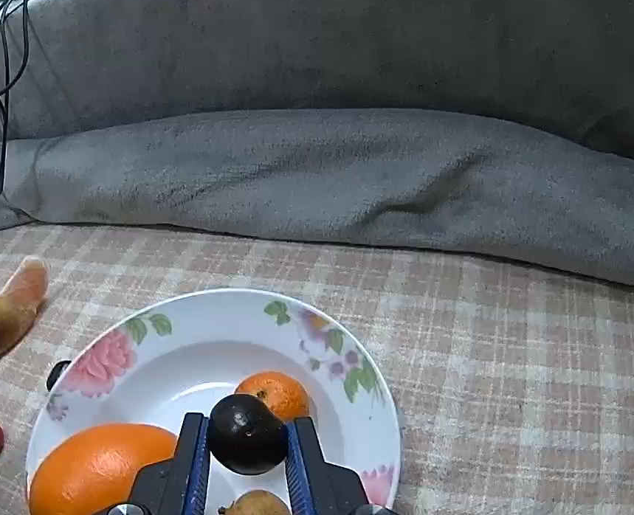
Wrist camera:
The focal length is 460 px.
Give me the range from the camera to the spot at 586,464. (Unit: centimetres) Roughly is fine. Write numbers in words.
eighteen centimetres

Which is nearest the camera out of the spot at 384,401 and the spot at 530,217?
the spot at 384,401

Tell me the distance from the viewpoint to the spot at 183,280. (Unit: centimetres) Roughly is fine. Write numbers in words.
thirty centimetres

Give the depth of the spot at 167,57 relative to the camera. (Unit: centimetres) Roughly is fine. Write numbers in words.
thirty centimetres

